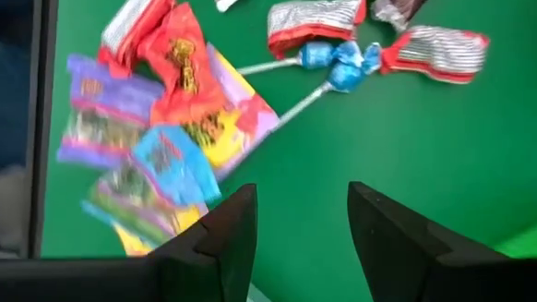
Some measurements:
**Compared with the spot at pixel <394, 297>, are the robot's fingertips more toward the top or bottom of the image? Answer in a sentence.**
The robot's fingertips are closer to the top edge than the spot at pixel <394, 297>.

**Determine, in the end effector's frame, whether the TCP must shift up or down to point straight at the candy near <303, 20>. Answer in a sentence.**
For pointing at the candy near <303, 20>, the required vertical shift in gripper coordinates is up.

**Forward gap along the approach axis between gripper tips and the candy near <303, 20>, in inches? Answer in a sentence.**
The gripper's remaining advance to be level with the candy near <303, 20> is 4.5 in.

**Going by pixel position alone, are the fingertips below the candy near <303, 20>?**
Yes.

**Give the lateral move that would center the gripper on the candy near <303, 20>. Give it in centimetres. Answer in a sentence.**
Seen from the wrist camera, the candy near <303, 20> is offset from the fingertips by 1.1 cm right.

